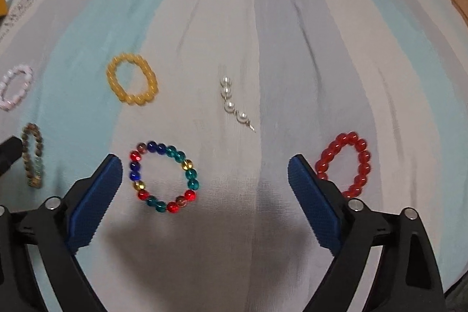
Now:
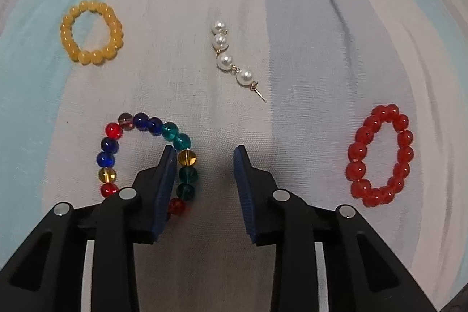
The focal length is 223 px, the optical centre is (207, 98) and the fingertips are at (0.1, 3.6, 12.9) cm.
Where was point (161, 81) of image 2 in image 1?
[187, 120]
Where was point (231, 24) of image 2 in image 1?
[234, 77]
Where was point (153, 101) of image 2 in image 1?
[182, 133]
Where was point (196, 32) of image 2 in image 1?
[210, 83]
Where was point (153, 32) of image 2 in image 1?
[179, 83]
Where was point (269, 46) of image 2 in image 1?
[260, 94]
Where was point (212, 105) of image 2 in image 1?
[220, 136]
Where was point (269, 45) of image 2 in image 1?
[260, 93]
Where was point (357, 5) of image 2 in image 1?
[333, 53]
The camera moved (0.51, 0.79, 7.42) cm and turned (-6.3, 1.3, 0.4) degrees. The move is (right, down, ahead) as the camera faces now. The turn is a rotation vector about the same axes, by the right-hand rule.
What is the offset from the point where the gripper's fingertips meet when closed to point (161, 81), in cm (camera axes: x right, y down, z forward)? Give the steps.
Match in image 1: (187, 120)
Lens distortion: small
With the camera's turn undone = (187, 120) rotated by (6.3, -1.3, -0.4) degrees = (182, 96)
Parallax in x = 182 - 161 = 21 px
Pixels from centre = 182 - 207 = -25 px
Depth = (focal length * move right - pixels from centre * move ahead) / parallax = (223 * 0.51 - (-25) * 7.42) / 21 = (113.73 - (-185.5)) / 21 = 299.23 / 21 = 14.2 cm
Right of the camera = (x - centre x) * depth / focal length = (161 - 207) * 14.2 / 223 = -2.9 cm
Down from the camera = (y - centre y) * depth / focal length = (81 - 98) * 14.2 / 223 = -1.1 cm
From the fingertips = (right, down, depth) - fingertips = (-2.9, -1.1, 14.2) - (0.1, 3.6, 12.9) = (-3.0, -4.7, 1.3) cm
Would the fingertips close on that exact spot? no
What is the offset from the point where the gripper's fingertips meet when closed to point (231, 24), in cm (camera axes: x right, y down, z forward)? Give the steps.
Match in image 1: (234, 77)
Lens distortion: too large to triangulate
Depth ~ 16.1 cm
Right of the camera ~ 1.8 cm
Down from the camera ~ -5.6 cm
From the fingertips = (right, down, depth) - fingertips = (1.8, -5.6, 16.1) - (0.1, 3.6, 12.9) = (1.7, -9.2, 3.2) cm
Would the fingertips close on that exact spot? no
